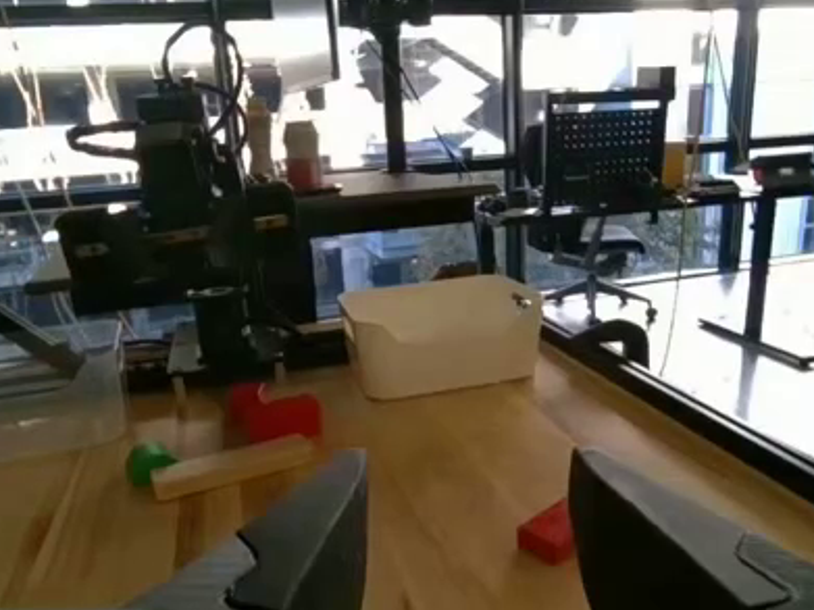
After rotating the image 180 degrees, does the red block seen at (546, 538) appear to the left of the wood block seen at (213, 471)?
yes
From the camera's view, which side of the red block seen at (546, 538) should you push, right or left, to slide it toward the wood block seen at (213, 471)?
right
